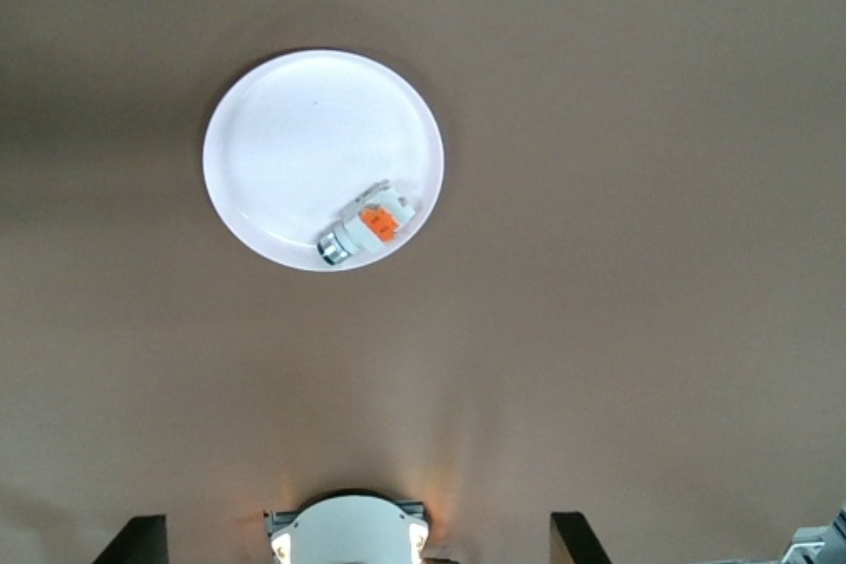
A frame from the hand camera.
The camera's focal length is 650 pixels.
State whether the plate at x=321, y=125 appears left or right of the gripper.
Left
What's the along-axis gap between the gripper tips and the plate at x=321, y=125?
35.4 cm
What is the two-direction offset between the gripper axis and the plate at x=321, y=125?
4.7 cm left, 14.4 cm up
